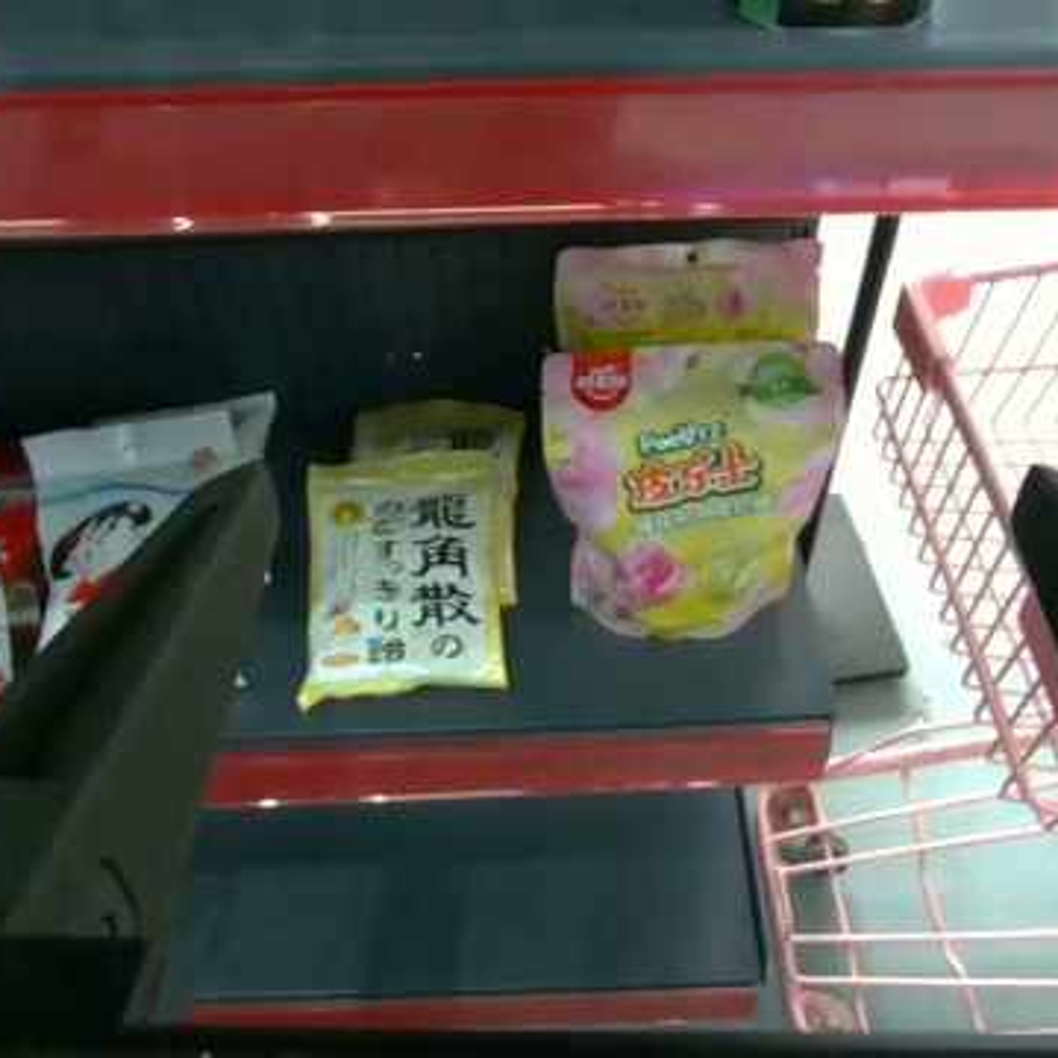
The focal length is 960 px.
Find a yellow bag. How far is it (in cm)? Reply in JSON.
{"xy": [404, 586], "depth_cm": 63.7}
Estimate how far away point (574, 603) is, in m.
0.660
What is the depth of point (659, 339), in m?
0.588
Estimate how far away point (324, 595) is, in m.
0.636
